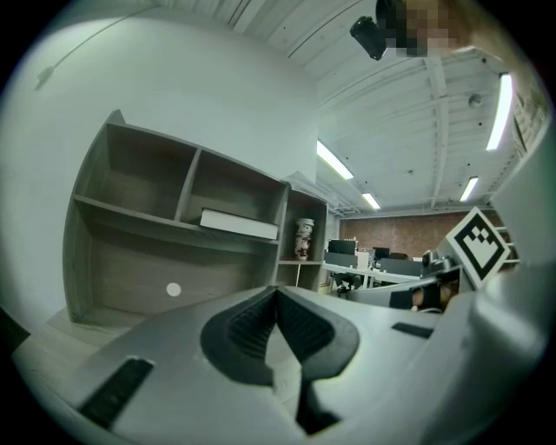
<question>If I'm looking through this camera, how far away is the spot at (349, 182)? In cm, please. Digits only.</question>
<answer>285</answer>
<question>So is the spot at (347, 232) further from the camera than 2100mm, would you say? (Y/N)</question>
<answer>Y</answer>
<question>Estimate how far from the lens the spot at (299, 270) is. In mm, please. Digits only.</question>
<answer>639</answer>
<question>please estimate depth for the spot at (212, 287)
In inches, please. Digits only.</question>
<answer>16</answer>
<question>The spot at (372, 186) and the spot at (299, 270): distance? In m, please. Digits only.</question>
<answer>3.35</answer>
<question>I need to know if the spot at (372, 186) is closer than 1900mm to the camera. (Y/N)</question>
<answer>N</answer>
